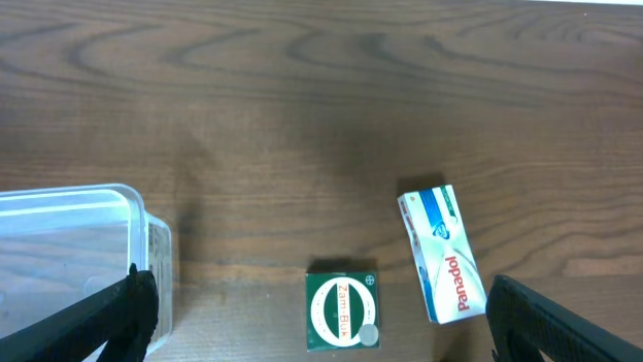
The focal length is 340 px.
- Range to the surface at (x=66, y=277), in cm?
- I'd estimate 29.7 cm.
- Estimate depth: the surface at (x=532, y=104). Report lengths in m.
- The depth is 0.393 m.
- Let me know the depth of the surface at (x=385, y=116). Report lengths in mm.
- Around 370 mm.
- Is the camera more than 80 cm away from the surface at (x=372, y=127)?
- No.
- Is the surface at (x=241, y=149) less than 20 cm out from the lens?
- No.
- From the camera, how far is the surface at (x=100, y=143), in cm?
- Depth: 33.2 cm.
